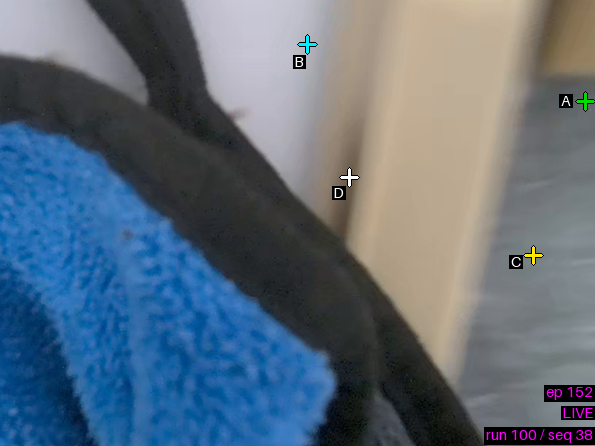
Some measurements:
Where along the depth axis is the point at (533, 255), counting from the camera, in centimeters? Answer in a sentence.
The camera is 10.5 cm from the point at (533, 255).
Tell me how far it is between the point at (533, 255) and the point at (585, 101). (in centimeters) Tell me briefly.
Roughly 2.6 cm in a straight line.
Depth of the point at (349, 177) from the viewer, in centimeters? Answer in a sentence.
The point at (349, 177) sits about 9.5 cm away.
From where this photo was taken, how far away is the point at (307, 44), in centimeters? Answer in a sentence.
I'd estimate 8.9 cm.
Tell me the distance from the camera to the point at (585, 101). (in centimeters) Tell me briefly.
10.0 cm from the camera.
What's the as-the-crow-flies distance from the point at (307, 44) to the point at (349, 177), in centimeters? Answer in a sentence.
They're about 2.3 cm apart.
